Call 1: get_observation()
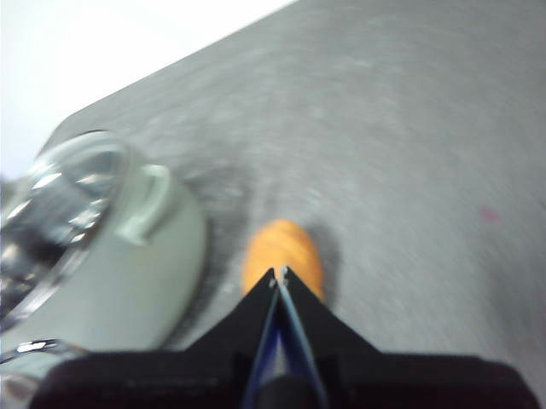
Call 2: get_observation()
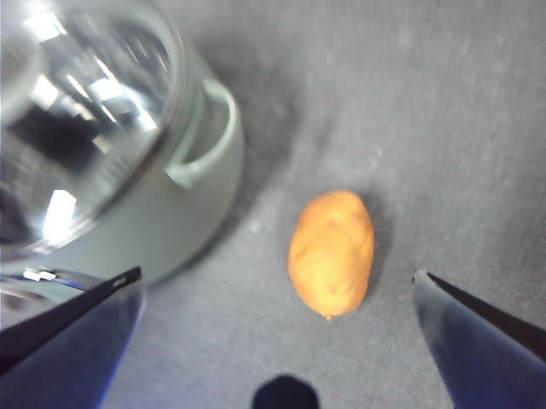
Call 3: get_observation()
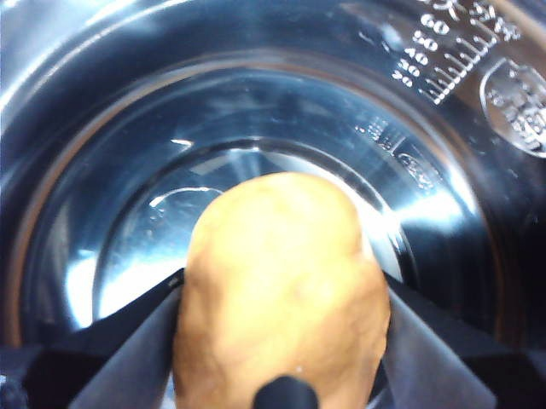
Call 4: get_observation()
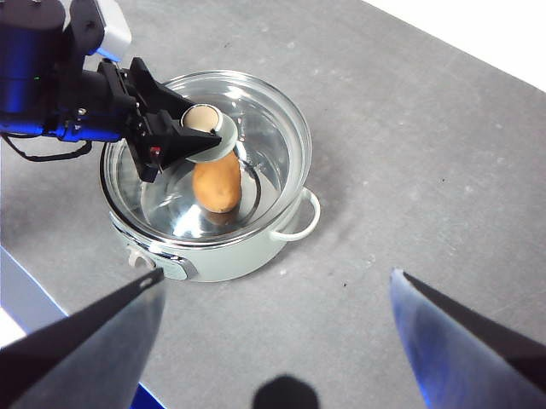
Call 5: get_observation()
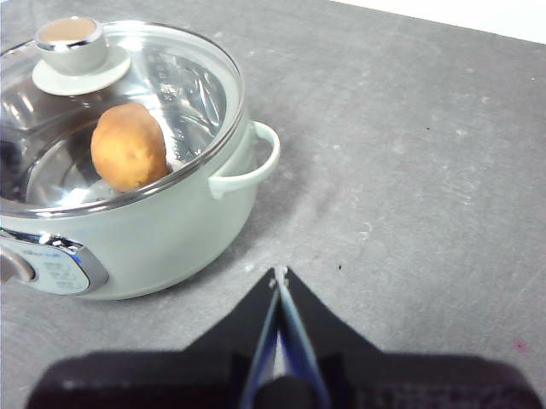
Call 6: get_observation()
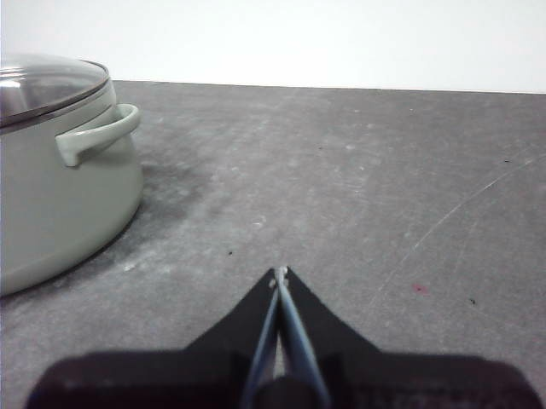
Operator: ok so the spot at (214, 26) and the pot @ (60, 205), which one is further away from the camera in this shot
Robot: spot at (214, 26)
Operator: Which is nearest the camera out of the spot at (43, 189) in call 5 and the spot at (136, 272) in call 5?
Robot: spot at (136, 272) in call 5
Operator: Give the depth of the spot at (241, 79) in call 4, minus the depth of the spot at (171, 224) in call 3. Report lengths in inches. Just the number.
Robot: 12.8
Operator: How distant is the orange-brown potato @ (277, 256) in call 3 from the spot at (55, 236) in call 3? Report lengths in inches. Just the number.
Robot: 3.8
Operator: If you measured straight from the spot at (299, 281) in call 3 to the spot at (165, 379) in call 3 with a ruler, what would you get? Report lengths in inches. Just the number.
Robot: 2.1
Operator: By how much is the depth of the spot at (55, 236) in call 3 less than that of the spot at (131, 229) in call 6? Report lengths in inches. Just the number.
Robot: 9.4
